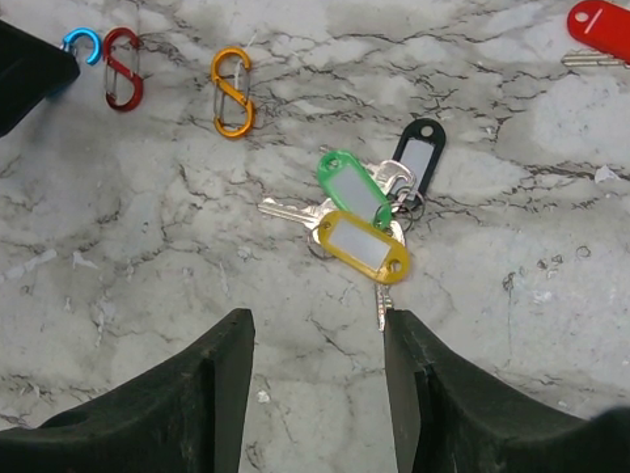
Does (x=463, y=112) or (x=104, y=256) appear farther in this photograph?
(x=104, y=256)

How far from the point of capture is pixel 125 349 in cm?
28.0

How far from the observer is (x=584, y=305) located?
22.4 cm

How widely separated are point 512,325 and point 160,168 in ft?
0.664

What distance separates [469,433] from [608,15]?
0.819 ft

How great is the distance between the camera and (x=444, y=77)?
0.845ft

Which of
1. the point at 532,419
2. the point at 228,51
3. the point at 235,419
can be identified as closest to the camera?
the point at 532,419

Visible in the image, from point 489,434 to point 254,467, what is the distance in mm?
220

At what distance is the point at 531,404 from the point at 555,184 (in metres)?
0.184

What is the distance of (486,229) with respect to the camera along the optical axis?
241 millimetres

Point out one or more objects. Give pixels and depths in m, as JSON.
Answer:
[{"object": "keys", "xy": [363, 215], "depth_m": 0.252}, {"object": "red-tagged key", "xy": [621, 32], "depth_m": 0.235}, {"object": "green tag", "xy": [351, 188], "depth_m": 0.257}]

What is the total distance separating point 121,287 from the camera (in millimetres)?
286

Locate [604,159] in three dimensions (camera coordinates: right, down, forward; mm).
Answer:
(134, -36, 232)

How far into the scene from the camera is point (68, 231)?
0.301 m

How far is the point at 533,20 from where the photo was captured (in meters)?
0.250

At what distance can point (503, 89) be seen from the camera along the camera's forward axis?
9.80 inches

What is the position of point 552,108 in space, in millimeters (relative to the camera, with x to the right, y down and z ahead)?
(113, -61, 242)

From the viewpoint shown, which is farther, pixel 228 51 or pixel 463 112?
pixel 228 51
